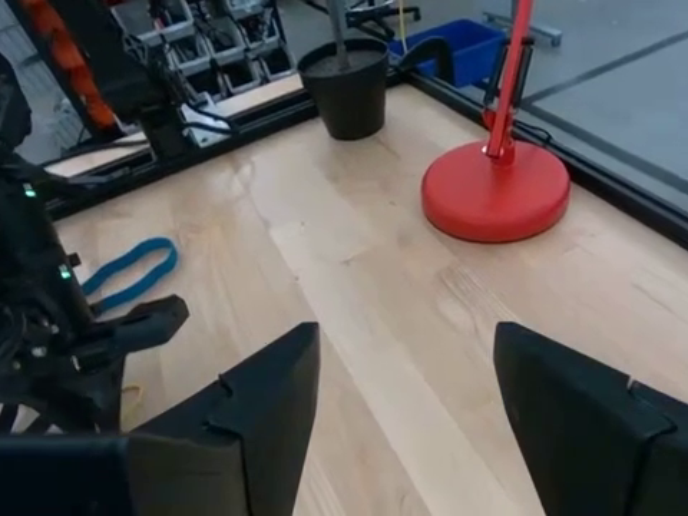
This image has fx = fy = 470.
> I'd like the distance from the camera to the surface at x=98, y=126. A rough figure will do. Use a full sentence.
The surface at x=98, y=126 has a depth from the camera of 2189 mm.
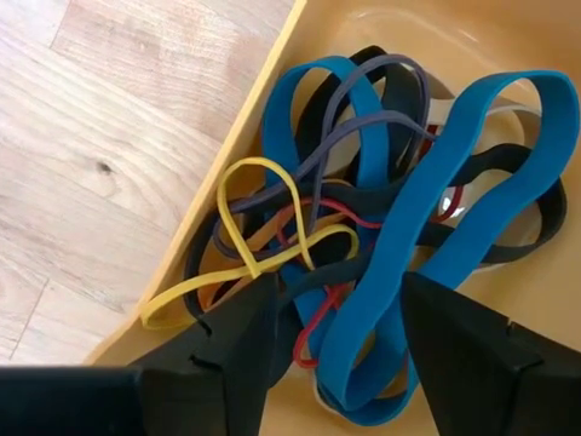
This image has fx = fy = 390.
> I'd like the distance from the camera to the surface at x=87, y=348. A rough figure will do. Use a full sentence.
The surface at x=87, y=348 has a depth from the camera of 185 mm.
